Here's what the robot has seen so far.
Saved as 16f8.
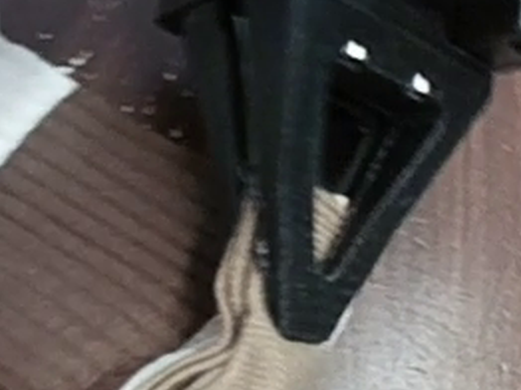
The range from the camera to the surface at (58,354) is 14.7 cm.
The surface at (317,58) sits 13.3 cm from the camera.
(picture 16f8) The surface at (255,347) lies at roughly 14.0 cm from the camera.
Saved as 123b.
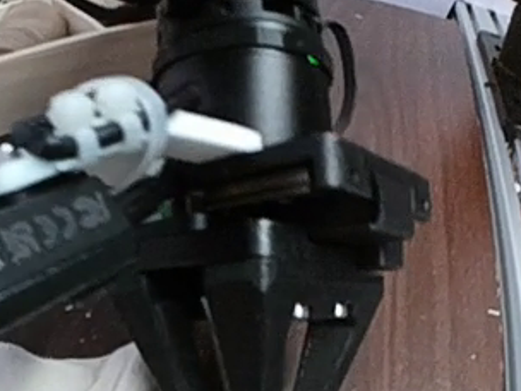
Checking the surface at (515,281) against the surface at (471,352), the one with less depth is the surface at (471,352).
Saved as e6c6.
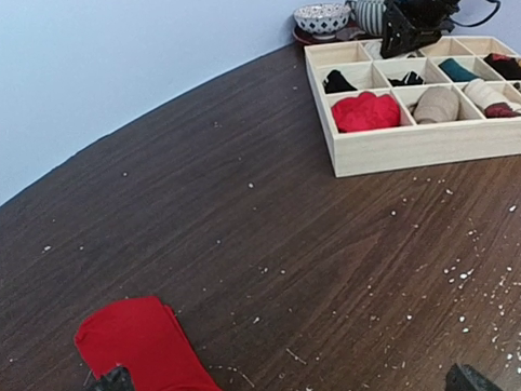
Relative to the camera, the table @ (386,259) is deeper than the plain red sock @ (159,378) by 5.5 cm.
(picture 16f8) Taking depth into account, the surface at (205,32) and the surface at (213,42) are 0.4 cm apart.
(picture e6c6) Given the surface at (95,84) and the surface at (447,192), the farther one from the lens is the surface at (95,84).
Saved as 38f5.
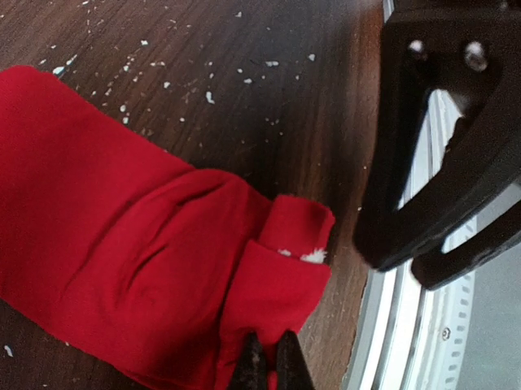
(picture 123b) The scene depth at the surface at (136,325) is 16.6 cm.
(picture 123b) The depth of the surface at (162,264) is 15.6 cm.
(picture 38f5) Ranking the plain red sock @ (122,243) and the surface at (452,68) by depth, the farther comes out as the plain red sock @ (122,243).
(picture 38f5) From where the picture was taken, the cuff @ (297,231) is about 8.8 cm away.
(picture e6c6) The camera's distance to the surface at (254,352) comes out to 25.0 cm.
